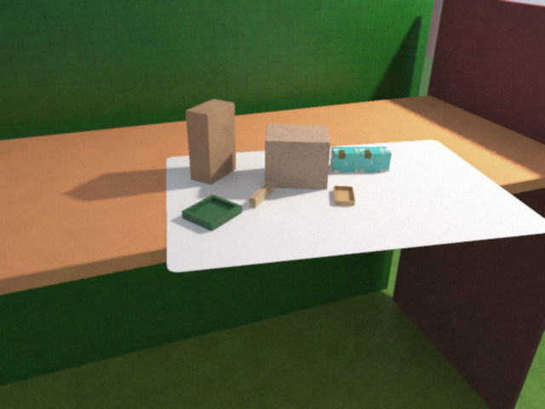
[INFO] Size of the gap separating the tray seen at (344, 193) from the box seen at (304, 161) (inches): 0.5
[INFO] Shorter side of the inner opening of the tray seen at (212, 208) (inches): 2.2
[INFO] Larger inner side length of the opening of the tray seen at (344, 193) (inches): 2.4
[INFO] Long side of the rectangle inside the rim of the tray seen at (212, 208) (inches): 2.6
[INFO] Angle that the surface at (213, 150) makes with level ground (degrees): 89
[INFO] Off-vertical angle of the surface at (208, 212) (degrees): 89
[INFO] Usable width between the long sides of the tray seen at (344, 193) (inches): 1.4
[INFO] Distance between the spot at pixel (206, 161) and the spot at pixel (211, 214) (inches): 5.5
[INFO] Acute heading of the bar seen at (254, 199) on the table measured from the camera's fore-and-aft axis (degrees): 25
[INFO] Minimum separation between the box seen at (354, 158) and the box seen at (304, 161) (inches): 0.6
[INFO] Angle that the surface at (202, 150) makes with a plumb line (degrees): 0
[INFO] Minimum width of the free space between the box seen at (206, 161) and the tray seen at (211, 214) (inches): 2.7
